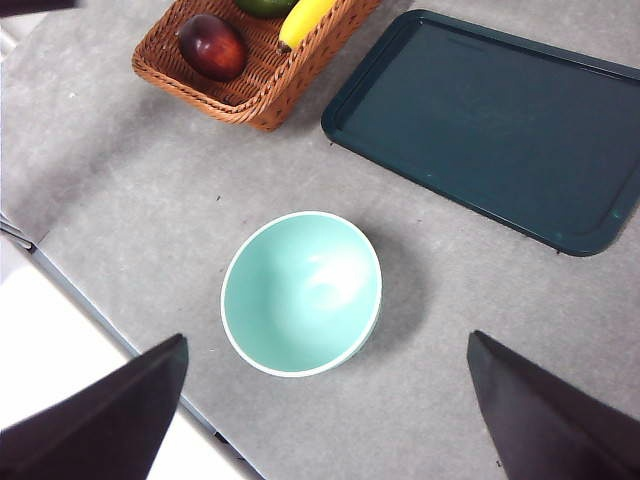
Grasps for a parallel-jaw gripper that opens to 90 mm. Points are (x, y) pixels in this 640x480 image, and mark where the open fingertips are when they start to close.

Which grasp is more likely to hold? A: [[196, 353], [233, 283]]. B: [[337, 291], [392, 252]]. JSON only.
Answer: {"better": "B", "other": "finger_hits_object"}

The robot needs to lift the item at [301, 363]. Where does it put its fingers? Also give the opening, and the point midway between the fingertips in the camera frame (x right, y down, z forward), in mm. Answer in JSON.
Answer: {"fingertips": [[248, 373], [286, 325]], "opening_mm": 45, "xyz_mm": [-46, 84, 342]}

